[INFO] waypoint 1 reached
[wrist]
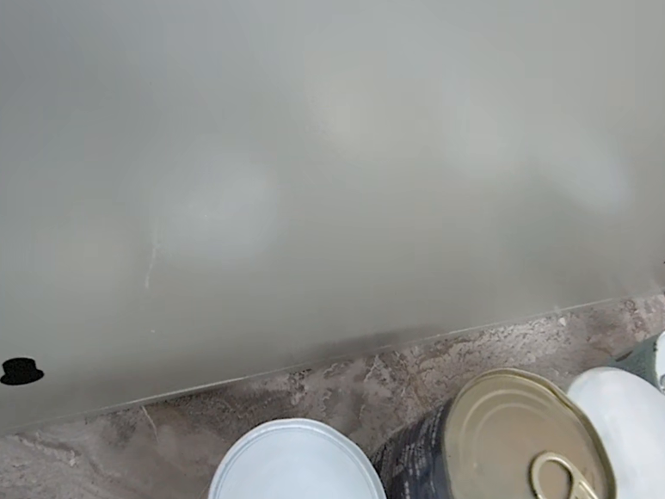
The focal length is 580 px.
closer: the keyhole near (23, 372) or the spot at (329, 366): keyhole near (23, 372)
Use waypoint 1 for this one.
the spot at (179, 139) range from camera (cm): 13.9
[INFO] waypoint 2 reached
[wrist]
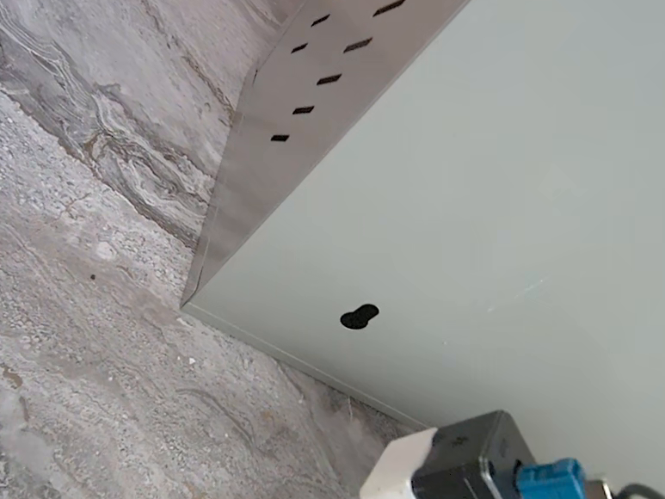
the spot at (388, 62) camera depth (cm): 22.3
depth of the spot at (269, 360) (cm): 33.8
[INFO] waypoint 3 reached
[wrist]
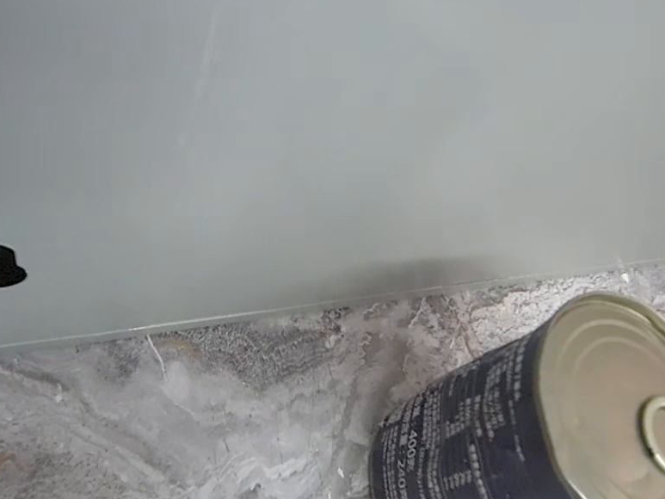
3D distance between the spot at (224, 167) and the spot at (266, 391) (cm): 11.7
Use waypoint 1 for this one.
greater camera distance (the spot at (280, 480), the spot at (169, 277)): spot at (280, 480)
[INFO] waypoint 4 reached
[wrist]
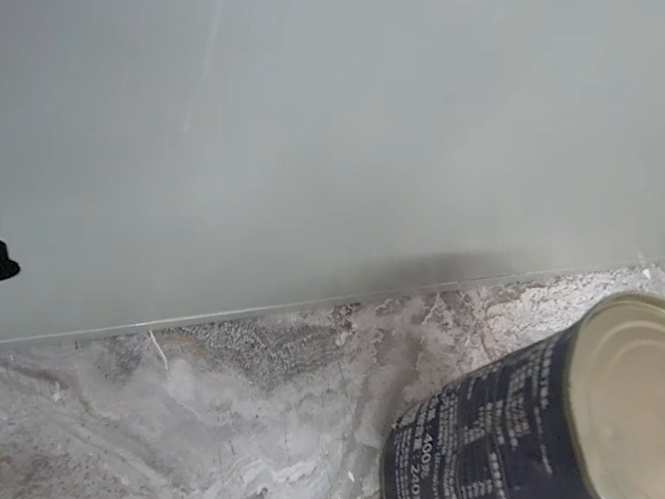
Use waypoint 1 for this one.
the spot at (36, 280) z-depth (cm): 16.3
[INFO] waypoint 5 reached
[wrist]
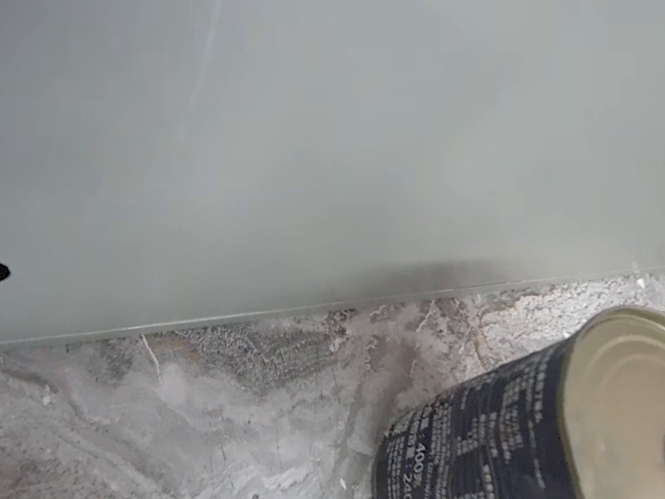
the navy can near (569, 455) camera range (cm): 14.0
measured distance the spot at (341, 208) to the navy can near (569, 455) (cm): 8.6
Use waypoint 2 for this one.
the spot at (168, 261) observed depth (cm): 32.7
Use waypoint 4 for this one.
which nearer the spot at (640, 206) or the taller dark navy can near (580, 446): taller dark navy can near (580, 446)
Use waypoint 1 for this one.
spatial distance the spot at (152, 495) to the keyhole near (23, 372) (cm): 8.9
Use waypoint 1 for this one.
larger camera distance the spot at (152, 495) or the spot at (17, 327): spot at (152, 495)
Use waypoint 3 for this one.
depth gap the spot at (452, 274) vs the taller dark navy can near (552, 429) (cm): 11.9
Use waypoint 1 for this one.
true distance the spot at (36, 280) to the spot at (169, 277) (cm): 3.9
